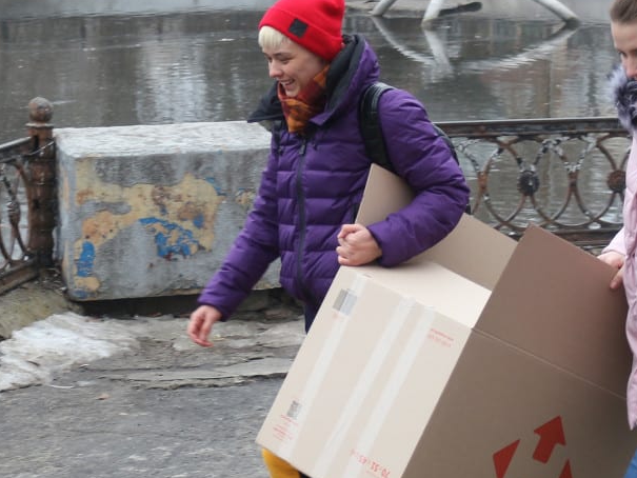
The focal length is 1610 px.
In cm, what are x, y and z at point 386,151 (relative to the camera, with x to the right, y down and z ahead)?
(15, -19, 350)

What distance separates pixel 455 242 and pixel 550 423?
19.8 inches

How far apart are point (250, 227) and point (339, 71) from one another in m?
0.48

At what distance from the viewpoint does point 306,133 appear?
3.60 m

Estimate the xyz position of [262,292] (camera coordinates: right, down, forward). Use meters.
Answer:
(-0.25, 0.23, 7.11)

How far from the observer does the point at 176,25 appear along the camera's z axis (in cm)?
2684

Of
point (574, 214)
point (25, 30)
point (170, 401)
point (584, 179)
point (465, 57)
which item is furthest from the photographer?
point (25, 30)

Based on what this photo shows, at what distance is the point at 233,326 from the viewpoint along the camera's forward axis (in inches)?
273

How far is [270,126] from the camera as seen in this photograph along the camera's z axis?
362 centimetres

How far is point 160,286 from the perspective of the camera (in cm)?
693

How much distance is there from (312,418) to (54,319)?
140 inches

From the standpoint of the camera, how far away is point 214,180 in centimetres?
691

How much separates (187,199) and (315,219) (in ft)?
10.9

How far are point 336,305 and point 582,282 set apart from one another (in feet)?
1.68

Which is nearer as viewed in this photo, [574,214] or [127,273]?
[127,273]

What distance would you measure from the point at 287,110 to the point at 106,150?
344cm

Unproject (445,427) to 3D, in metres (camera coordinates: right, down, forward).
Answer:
(0.25, 0.37, 3.17)

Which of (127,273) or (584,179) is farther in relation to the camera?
(584,179)

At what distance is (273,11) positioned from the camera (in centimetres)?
349

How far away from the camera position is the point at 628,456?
11.2 feet

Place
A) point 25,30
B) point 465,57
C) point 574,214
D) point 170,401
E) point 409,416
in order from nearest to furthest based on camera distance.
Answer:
point 409,416 → point 170,401 → point 574,214 → point 465,57 → point 25,30

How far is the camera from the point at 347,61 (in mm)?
3525
